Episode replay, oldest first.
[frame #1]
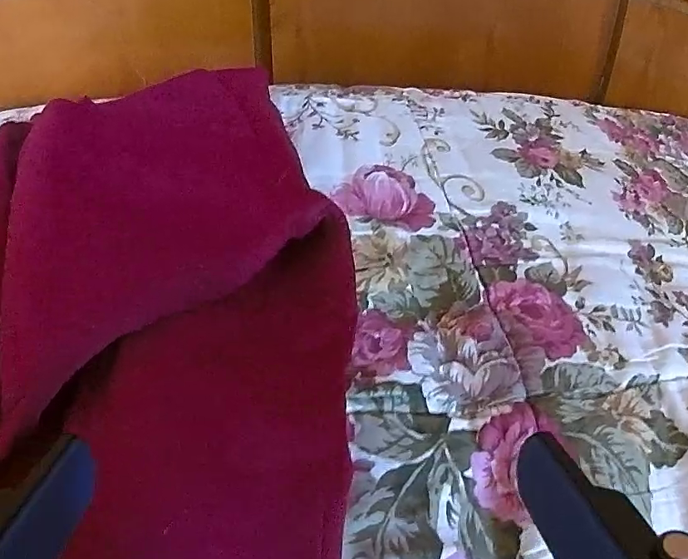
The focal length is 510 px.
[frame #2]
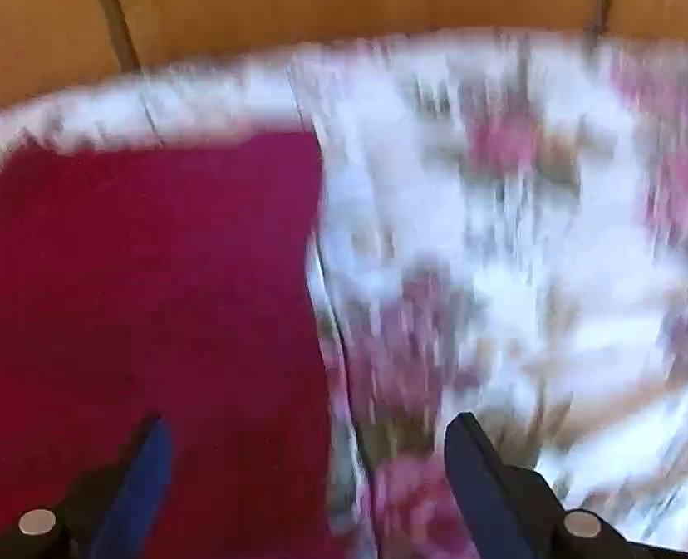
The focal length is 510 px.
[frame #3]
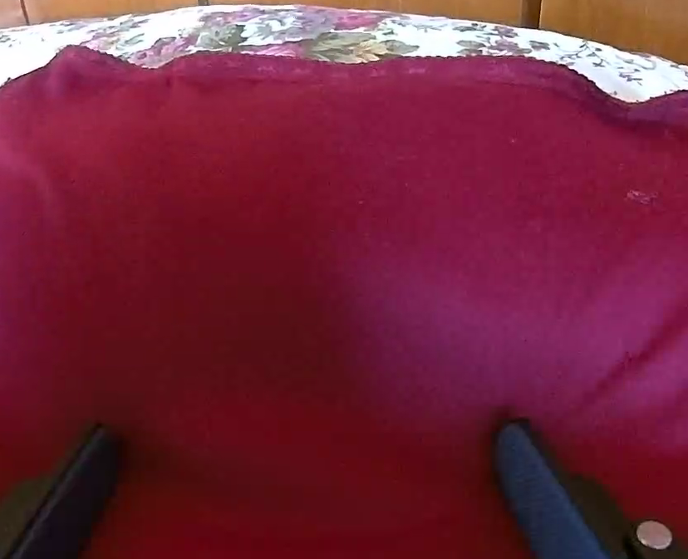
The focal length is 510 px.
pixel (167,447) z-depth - 10.1 cm
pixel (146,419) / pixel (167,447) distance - 0.9 cm
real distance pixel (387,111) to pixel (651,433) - 12.5 cm
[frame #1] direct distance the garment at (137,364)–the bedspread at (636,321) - 27.3 cm
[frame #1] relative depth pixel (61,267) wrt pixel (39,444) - 3.4 cm
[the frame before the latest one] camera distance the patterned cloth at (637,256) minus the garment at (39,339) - 2.6 cm
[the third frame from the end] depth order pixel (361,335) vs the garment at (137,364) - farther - pixel (361,335)
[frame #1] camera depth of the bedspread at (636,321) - 27.4 cm
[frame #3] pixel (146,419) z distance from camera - 10.5 cm
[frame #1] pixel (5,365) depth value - 17.6 cm
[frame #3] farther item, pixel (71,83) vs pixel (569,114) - pixel (71,83)
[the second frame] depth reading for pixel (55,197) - 21.0 cm
